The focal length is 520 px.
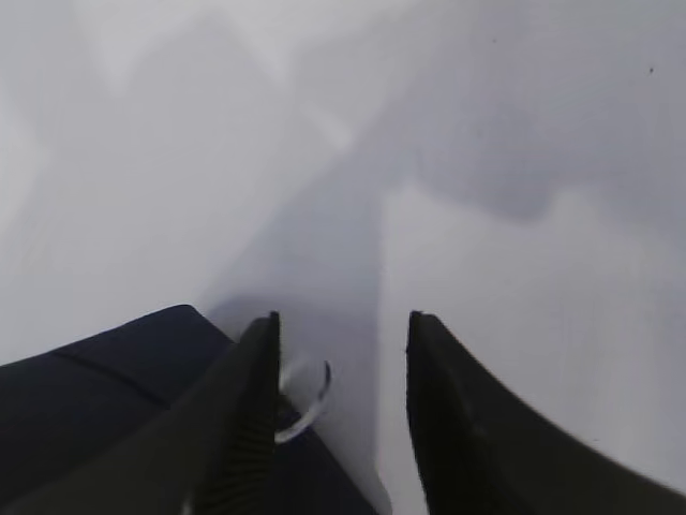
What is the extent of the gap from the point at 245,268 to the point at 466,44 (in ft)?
0.47

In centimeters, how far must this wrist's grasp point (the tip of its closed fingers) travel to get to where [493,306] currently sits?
10.2

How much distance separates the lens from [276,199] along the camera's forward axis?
25.5 centimetres

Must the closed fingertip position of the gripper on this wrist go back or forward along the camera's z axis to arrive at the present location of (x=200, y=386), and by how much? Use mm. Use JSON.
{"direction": "back", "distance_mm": 34}

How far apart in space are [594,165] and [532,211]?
27mm

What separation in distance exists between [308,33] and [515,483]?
0.781 ft

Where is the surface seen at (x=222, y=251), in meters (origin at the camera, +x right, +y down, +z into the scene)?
(-0.062, 0.007, 0.263)

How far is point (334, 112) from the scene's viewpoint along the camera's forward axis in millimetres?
247

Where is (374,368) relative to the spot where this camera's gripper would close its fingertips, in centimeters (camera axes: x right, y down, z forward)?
(1.3, 2.9, 10.1)

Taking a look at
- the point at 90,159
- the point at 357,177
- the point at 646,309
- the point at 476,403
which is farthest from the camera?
the point at 90,159

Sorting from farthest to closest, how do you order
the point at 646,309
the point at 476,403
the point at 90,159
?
the point at 90,159 → the point at 646,309 → the point at 476,403

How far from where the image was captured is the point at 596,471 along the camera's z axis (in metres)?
0.06

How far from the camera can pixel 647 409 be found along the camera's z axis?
0.588 feet

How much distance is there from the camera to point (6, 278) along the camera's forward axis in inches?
12.89

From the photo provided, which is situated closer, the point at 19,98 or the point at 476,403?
the point at 476,403

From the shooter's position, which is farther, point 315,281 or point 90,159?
point 90,159

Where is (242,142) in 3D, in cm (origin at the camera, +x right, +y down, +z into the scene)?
(-5.2, -4.9, 26.7)

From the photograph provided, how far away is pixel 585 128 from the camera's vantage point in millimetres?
199

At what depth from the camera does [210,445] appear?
0.07 meters

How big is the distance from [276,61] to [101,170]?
124 millimetres

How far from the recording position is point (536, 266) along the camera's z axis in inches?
7.87

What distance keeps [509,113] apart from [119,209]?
0.698ft

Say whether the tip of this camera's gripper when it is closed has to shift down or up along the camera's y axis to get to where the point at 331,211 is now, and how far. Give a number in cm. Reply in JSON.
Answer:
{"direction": "up", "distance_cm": 3.8}

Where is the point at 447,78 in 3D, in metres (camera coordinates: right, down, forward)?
(0.043, -0.068, 0.225)

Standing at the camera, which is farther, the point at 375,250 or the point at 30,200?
the point at 30,200

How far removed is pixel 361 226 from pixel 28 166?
0.23 m

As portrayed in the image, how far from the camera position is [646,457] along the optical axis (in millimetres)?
178
